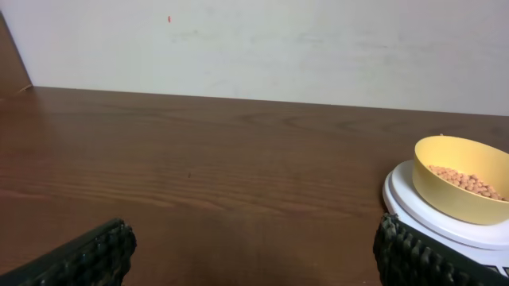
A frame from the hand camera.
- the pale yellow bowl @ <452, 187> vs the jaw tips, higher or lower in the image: Higher.
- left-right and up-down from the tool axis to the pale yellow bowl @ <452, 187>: 8 inches right, then 3 inches down.
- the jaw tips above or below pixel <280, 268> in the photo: Above.
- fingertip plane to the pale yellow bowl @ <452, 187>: 5 inches.
